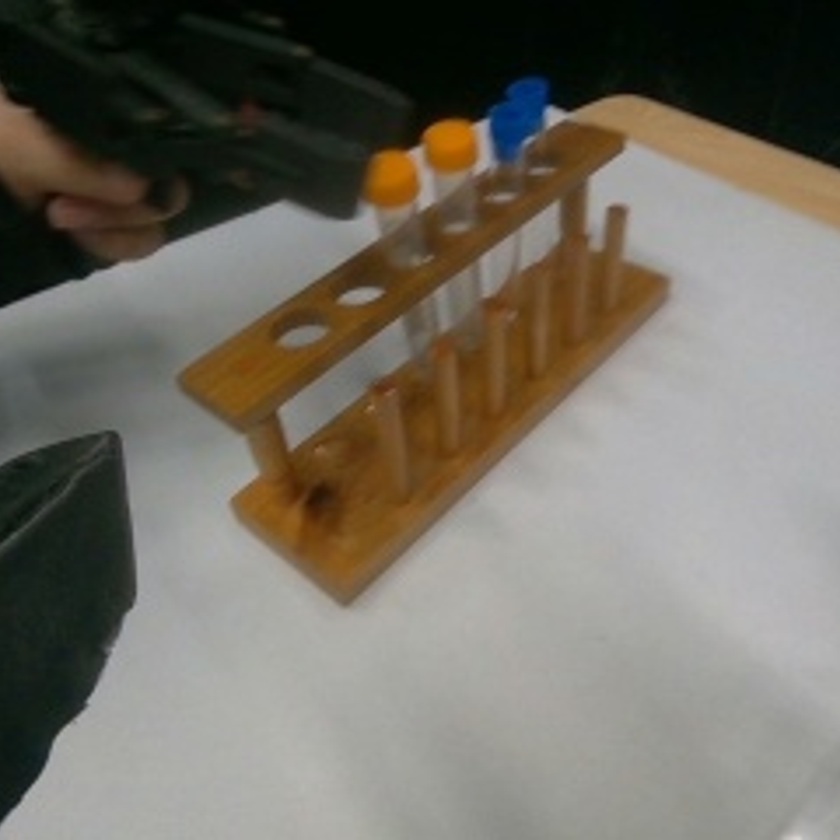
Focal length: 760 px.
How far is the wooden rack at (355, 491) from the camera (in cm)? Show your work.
Real size ≈ 20.6 cm
Opposite edges: (235, 505), (620, 249)
Size in pixels = √((620 − 235)² + (505 − 249)²) = 462 px
Distance from the camera = focal length × real size ÷ size in pixels = 760 × 20.6 ÷ 462 = 33.9 cm
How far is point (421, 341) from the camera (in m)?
0.333
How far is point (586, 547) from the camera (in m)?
0.296
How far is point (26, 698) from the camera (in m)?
0.067
